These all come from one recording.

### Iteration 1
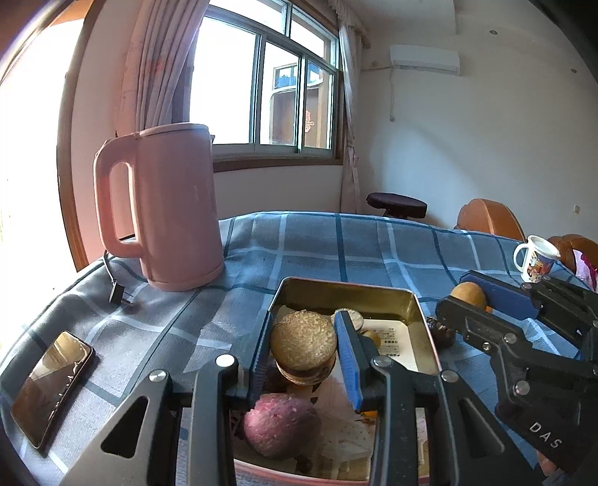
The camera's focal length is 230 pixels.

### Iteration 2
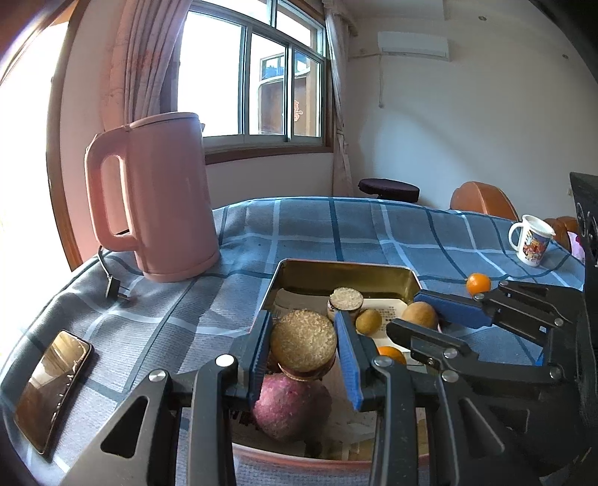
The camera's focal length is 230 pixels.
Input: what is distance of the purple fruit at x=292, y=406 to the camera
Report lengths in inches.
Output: 4 inches
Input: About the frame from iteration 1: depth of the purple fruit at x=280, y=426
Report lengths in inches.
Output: 4 inches
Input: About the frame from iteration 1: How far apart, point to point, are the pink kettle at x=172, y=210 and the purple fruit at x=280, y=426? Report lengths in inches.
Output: 11 inches
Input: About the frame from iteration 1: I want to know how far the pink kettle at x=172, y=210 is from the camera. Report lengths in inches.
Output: 10 inches
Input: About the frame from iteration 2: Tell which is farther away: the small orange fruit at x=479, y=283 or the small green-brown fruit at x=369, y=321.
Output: the small orange fruit
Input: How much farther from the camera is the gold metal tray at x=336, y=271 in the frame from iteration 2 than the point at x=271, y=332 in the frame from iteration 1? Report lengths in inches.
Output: 6 inches
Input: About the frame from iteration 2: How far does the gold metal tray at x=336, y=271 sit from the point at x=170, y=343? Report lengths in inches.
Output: 7 inches
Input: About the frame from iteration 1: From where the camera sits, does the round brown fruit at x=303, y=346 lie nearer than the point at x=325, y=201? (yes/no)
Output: yes
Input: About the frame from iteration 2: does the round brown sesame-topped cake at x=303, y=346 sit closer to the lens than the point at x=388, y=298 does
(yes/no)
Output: yes
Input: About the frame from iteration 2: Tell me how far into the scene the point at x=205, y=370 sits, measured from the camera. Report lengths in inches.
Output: 3 inches
